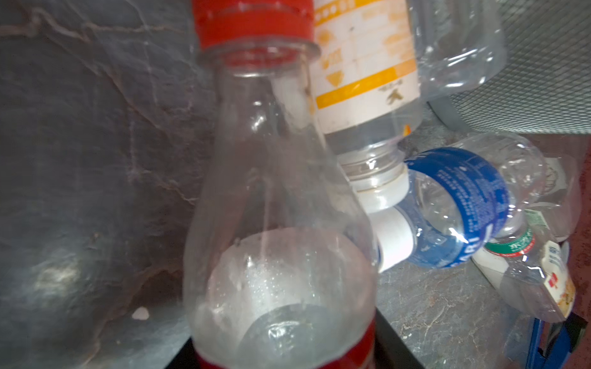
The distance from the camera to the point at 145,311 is 0.096 m.
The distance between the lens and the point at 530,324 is 0.439 m.
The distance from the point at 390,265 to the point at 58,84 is 0.152 m.
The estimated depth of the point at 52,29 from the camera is 0.072 m.
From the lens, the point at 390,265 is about 0.107 m away.
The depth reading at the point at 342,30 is 0.066 m.
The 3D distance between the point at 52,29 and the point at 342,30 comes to 0.097 m.
